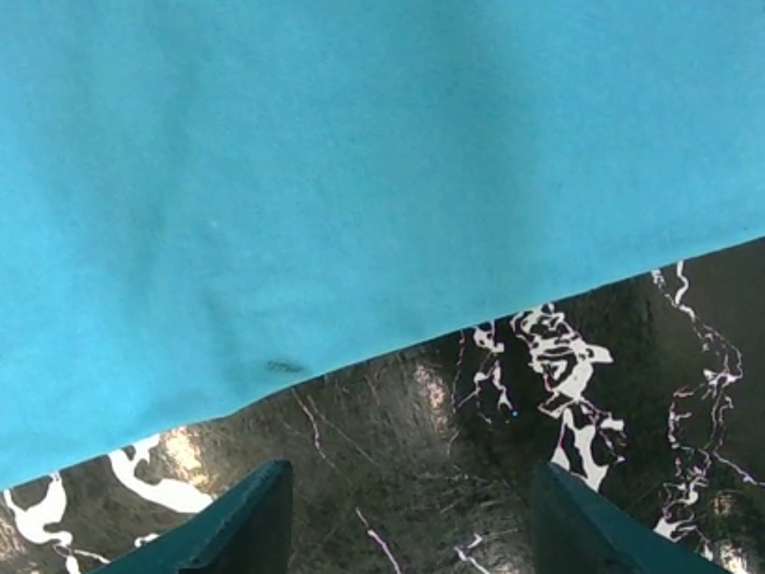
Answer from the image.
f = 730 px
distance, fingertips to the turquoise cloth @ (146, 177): 0.116 m
